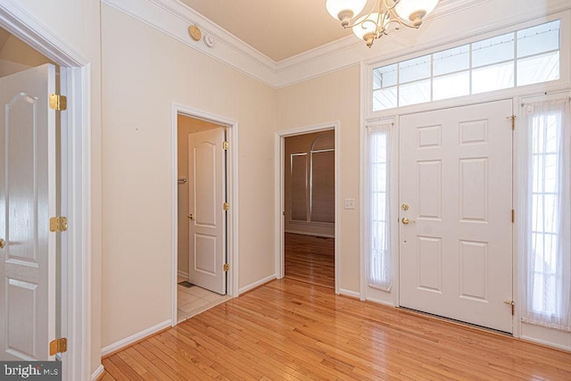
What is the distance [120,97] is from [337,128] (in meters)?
2.39

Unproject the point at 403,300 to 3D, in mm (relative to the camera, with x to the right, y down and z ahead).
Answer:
(1343, 1246, 2857)

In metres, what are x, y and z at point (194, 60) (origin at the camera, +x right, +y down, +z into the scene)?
(-1.01, -1.43, 2.77)

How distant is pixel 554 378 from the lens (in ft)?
5.93

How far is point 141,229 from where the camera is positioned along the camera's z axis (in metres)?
2.30

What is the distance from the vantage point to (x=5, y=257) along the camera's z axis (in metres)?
1.76

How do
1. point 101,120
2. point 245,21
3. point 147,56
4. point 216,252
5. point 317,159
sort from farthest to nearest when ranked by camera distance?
point 317,159 > point 216,252 > point 245,21 > point 147,56 > point 101,120

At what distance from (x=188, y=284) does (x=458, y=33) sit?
14.6 ft

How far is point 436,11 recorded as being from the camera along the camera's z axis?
2602mm

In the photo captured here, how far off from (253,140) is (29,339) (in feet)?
9.30

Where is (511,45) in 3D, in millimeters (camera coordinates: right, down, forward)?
(2119, -1354, 2357)

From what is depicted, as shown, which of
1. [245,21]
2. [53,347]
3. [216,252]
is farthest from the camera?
[216,252]

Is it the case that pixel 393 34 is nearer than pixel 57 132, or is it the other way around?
pixel 57 132

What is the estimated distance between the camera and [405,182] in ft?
9.32

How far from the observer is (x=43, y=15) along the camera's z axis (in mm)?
1353

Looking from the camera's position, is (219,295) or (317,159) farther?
(317,159)

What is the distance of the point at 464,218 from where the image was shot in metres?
2.53

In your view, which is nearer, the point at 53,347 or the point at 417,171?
the point at 53,347

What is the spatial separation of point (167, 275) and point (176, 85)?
193 cm

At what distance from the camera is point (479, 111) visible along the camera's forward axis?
8.02ft

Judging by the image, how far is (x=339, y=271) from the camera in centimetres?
330

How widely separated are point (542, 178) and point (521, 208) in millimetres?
295

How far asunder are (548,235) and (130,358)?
3.65 m
